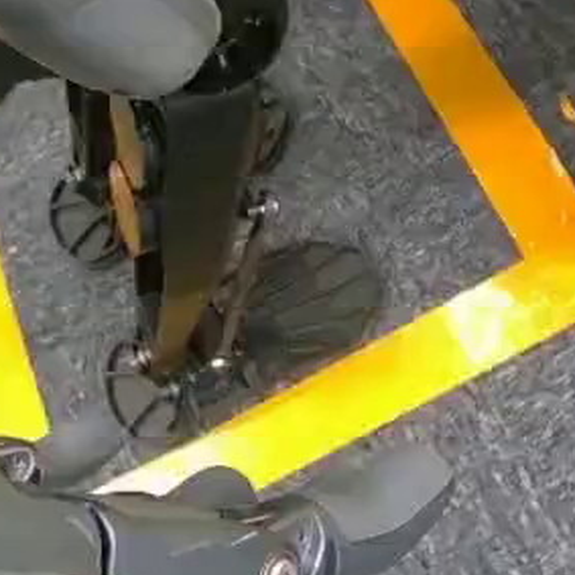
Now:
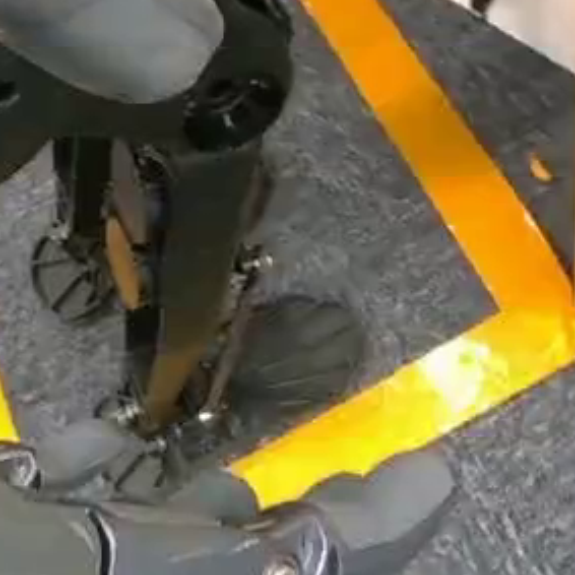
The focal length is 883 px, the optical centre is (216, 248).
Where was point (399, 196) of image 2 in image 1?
[423, 138]
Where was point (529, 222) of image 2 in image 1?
[557, 166]
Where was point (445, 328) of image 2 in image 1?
[468, 275]
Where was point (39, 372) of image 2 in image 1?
[57, 316]
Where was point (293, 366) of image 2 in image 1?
[310, 313]
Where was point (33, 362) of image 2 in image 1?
[51, 306]
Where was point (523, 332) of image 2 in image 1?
[547, 280]
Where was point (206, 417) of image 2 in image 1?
[219, 364]
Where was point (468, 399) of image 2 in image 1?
[488, 348]
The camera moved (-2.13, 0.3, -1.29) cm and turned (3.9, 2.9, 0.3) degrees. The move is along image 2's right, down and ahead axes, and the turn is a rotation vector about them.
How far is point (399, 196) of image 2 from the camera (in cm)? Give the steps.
In image 1: (423, 138)
Lens distortion: small
With the camera's turn undone = (423, 138) rotated by (-3.9, -2.9, -0.3) degrees = (375, 199)
Disparity in x = 375 - 399 = -24 px
Pixels from centre = 375 - 216 = 159 px
Depth = (focal length × move right - pixels from centre × move ahead) / disparity = (883 × (-2.13) - 159 × (-1.29)) / (-24) = (-1880.79 - (-205.11)) / (-24) = -1675.68 / (-24) = 69.8 cm
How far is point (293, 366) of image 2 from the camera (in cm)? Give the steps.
In image 1: (310, 313)
Lens distortion: small
With the camera's turn undone = (310, 313) rotated by (-3.9, -2.9, -0.3) degrees = (266, 373)
Disparity in x = 266 - 293 = -27 px
Pixels from centre = 266 - 216 = 50 px
Depth = (focal length × move right - pixels from centre × move ahead) / disparity = (883 × (-2.13) - 50 × (-1.29)) / (-27) = (-1880.79 - (-64.5)) / (-27) = -1816.29 / (-27) = 67.3 cm
